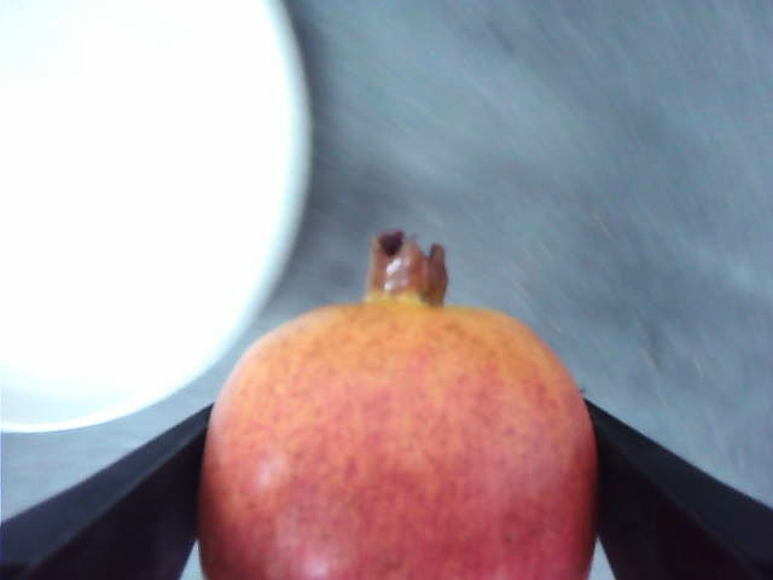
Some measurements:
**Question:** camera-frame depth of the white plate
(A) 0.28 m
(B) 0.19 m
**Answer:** B

